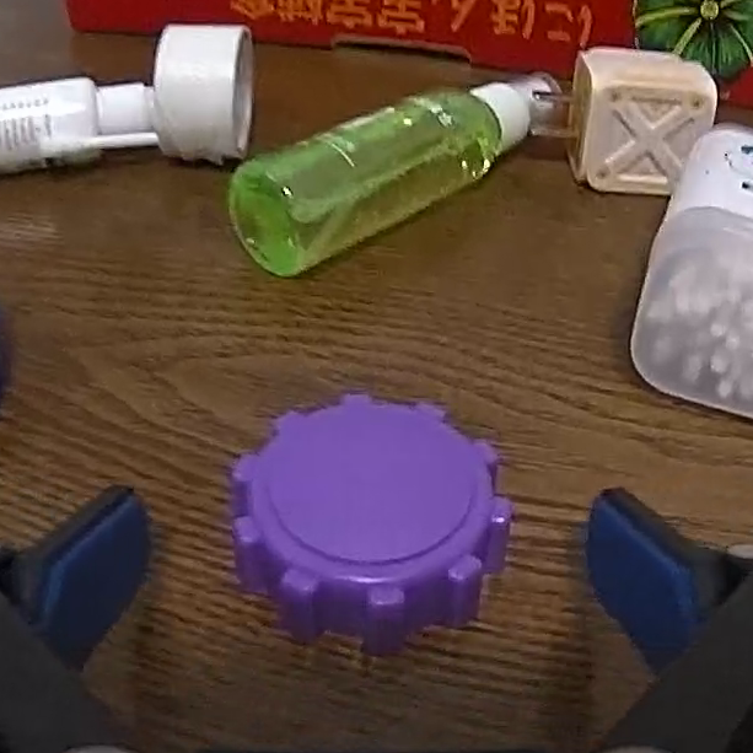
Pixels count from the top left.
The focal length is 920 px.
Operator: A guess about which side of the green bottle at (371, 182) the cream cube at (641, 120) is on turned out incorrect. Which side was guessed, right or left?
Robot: left
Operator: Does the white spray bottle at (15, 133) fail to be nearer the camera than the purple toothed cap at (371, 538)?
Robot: yes
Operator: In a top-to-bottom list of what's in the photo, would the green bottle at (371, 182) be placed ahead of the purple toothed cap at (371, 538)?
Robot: yes
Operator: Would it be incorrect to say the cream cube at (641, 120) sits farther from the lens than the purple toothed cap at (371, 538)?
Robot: no
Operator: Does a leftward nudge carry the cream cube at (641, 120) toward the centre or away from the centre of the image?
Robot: toward the centre
